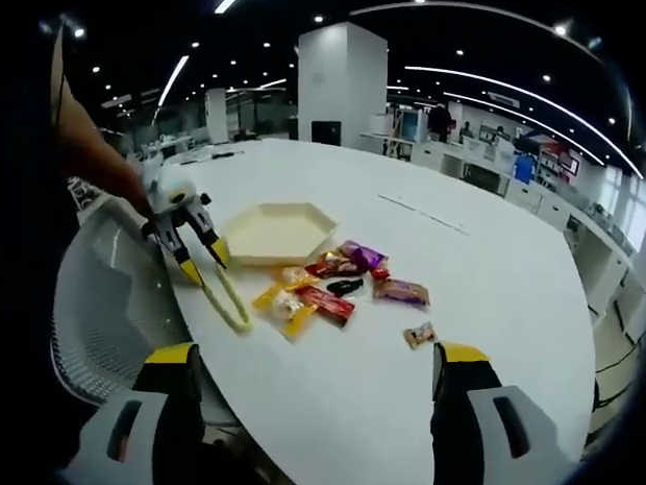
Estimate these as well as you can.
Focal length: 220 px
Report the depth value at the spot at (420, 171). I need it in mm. It's 988 mm away.
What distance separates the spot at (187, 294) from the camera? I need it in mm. Approximately 288 mm.
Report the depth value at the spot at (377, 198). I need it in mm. It's roughly 622 mm from the lens.
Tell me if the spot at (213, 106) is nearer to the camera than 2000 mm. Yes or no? No.
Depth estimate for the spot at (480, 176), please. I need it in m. That's 2.524 m.
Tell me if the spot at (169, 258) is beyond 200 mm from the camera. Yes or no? Yes.
